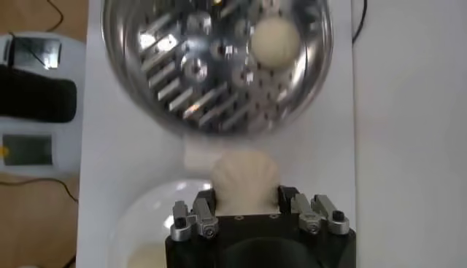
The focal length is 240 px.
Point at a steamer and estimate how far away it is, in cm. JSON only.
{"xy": [176, 95], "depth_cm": 36.1}
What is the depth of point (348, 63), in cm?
57.0
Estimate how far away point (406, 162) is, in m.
0.575
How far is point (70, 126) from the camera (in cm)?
92.2
